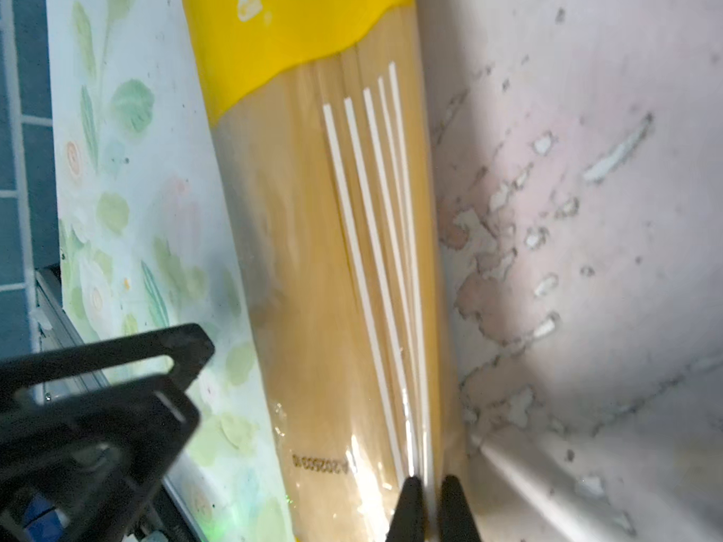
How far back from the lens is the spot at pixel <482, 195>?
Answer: It's 3.6 in away.
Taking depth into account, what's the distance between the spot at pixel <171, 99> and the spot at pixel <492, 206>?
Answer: roughly 6.7 in
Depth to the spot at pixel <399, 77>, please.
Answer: About 3.5 in from the camera.
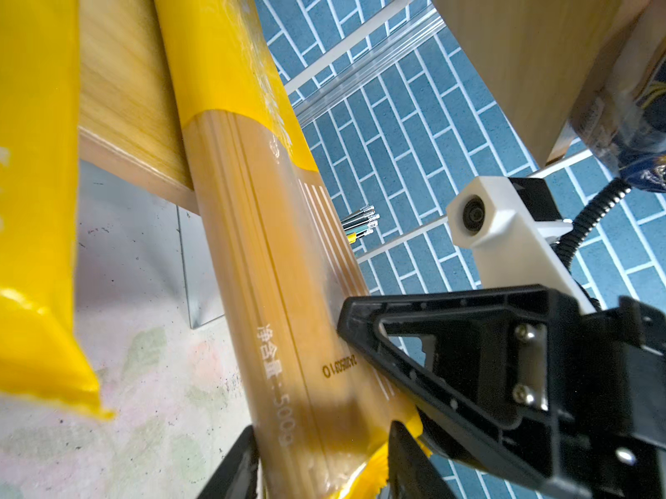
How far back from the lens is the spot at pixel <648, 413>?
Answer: It's 3.2 in away.
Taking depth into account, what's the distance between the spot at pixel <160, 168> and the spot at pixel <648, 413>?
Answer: roughly 6.9 in
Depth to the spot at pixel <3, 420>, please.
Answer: About 5.7 in from the camera.
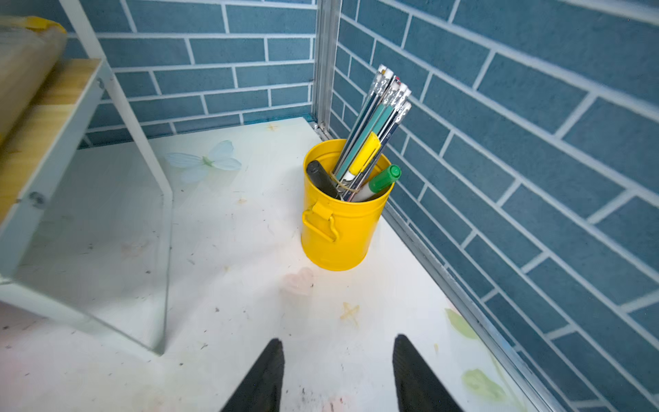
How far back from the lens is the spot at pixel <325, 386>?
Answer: It's 8.4 in away.
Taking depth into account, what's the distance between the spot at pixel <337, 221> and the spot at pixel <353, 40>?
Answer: roughly 14.4 in
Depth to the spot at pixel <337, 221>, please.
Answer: About 8.8 in from the camera.
